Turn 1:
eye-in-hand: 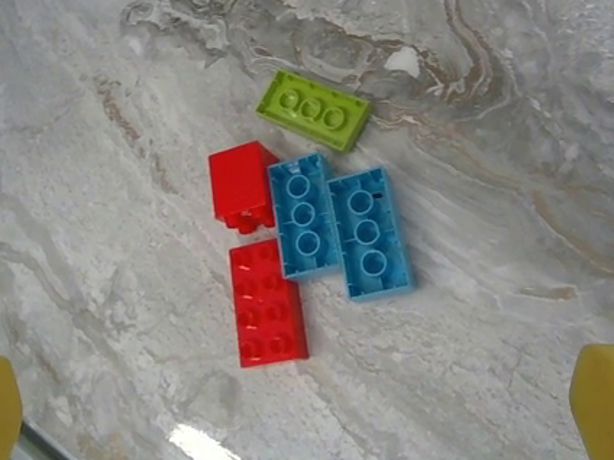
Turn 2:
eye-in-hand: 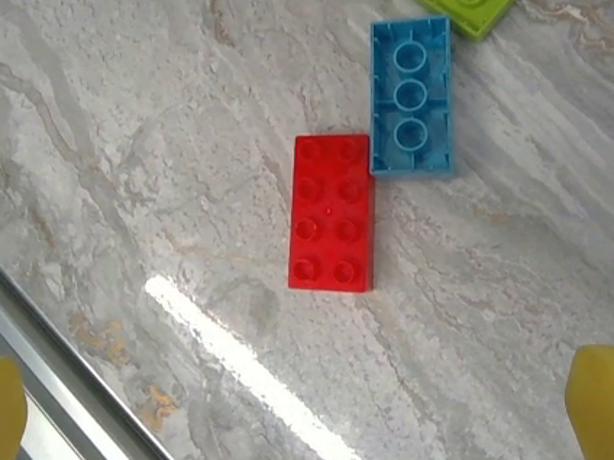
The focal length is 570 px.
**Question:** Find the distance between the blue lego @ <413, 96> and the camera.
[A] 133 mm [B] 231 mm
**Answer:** B

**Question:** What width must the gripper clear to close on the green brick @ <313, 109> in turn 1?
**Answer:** 32 mm

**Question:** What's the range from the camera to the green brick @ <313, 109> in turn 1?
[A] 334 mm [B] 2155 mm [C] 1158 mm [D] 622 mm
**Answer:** A

